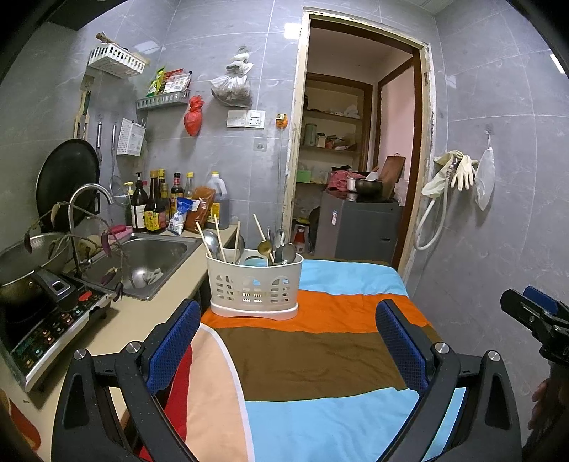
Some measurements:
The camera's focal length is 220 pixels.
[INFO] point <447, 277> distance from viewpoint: 879 millimetres
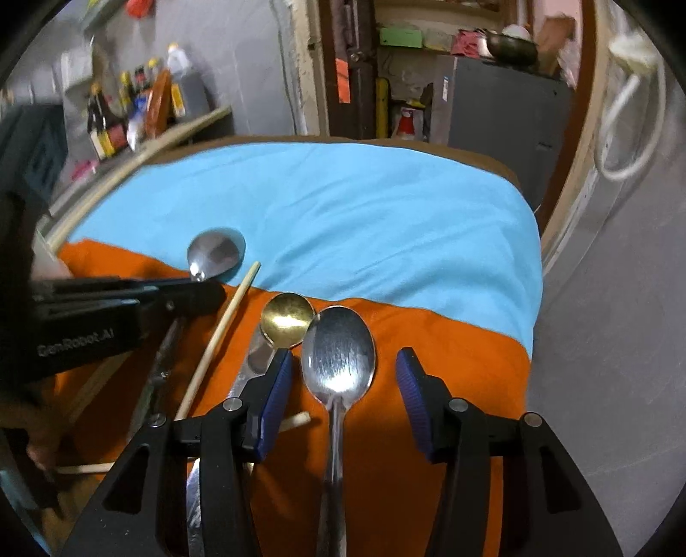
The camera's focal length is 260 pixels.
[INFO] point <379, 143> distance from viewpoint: 207 millimetres
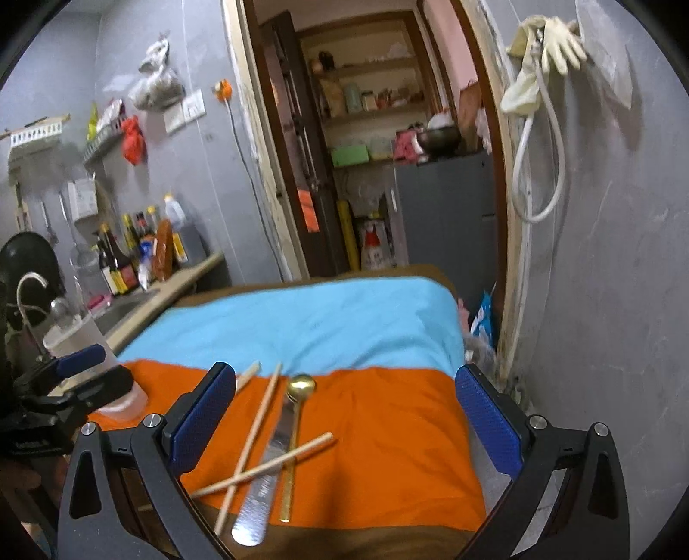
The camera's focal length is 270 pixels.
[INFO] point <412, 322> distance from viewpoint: 280 millimetres
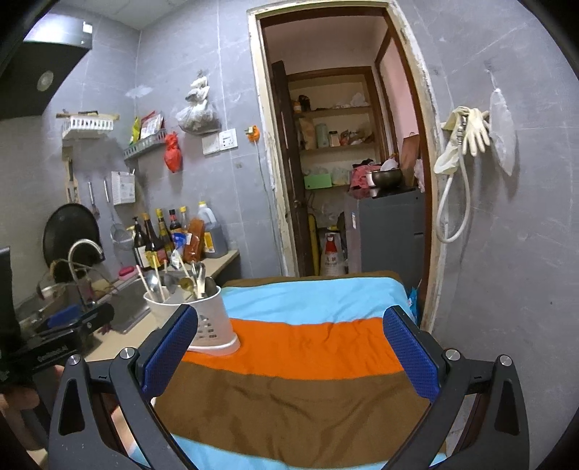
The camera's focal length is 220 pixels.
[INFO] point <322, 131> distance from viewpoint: 1979 millimetres
